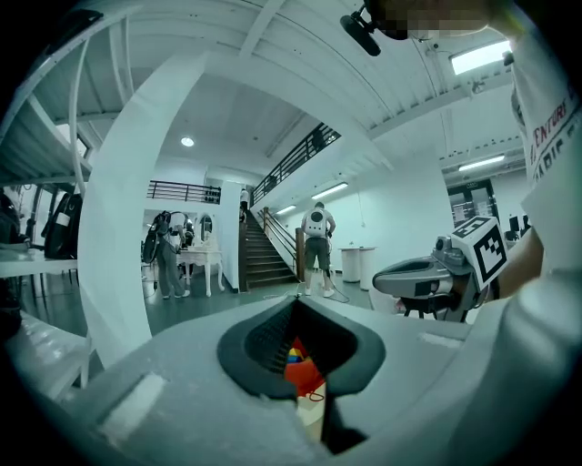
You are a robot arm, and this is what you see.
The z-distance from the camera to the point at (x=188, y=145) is 164in.
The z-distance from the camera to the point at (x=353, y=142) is 72in.
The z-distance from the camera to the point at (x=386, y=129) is 60in.
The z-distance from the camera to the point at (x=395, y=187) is 99in.
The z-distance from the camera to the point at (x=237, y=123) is 164in.
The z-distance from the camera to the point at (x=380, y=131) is 63in.
